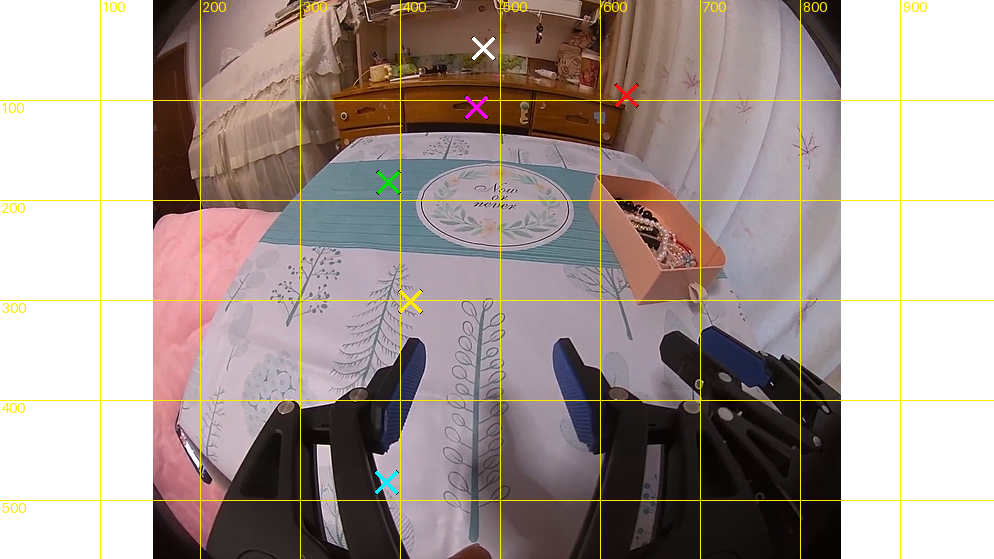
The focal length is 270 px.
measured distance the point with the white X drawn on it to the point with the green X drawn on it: 128 cm.
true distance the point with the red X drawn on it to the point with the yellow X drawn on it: 109 cm.
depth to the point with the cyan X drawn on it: 12 cm.
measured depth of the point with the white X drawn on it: 106 cm.
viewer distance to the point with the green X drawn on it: 37 cm.
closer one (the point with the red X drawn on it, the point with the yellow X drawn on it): The point with the yellow X drawn on it.
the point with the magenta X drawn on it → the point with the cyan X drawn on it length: 106 cm.
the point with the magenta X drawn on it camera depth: 86 cm.
